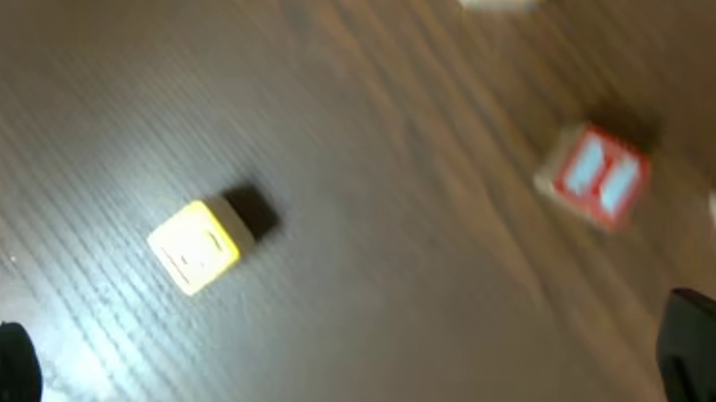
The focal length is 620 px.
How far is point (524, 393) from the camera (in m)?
0.272
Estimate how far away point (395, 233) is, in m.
0.278
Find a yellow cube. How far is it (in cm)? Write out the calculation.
Position in the image: (203, 238)
Edge pixels: (178, 211), (223, 270)
Size in the image = √((223 - 178)² + (270 - 211)²) = 74 px
Real size ≈ 3.1 cm
Depth = focal length · real size / size in the image = 620 · 3.1 / 74 = 26.0 cm
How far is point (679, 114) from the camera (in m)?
0.265
